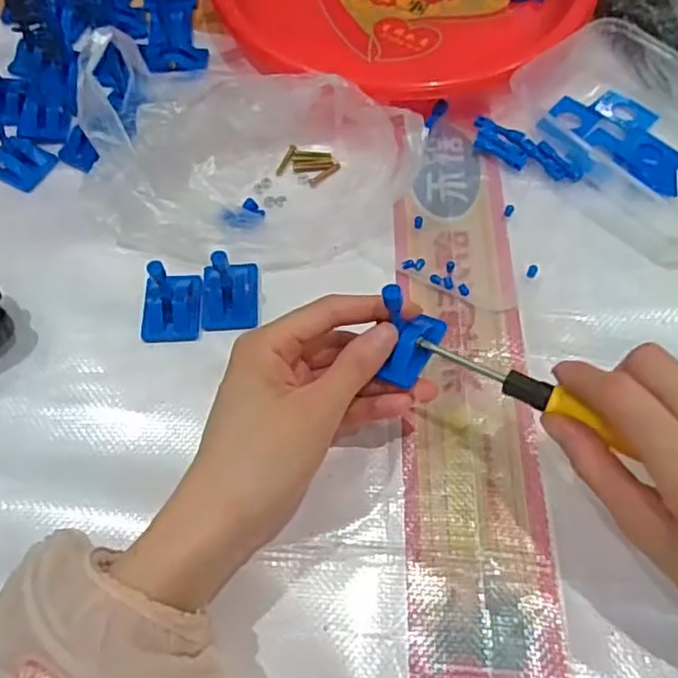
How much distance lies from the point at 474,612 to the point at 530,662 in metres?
0.032

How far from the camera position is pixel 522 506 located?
13.77 inches

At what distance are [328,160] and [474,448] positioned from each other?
227mm

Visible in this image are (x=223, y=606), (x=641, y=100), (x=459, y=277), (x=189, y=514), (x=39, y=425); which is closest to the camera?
(x=189, y=514)

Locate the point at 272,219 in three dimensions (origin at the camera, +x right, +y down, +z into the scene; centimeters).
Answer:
(-4.4, -8.1, 43.6)

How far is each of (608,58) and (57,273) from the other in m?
0.436

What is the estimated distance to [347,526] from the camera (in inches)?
13.76

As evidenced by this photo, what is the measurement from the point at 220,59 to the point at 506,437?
367 millimetres

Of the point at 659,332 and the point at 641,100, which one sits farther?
the point at 641,100

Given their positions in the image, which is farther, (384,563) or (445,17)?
(445,17)

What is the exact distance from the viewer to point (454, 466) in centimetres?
35.8

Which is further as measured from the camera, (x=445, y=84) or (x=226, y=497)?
(x=445, y=84)

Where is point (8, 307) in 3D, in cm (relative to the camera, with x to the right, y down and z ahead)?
(-20.4, -2.0, 40.4)

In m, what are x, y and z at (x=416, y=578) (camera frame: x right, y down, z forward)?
(0.039, 0.119, 0.336)

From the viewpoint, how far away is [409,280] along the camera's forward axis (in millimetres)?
413

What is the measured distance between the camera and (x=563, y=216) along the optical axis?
0.428 meters

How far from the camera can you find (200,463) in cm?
29.3

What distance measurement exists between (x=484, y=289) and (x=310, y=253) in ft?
0.374

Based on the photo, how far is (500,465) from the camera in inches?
14.18

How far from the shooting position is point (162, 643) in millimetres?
265

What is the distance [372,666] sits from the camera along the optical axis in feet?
1.048

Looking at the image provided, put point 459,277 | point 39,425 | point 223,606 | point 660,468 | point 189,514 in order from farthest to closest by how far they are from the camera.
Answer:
point 459,277
point 39,425
point 223,606
point 189,514
point 660,468

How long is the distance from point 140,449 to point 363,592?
0.143 meters
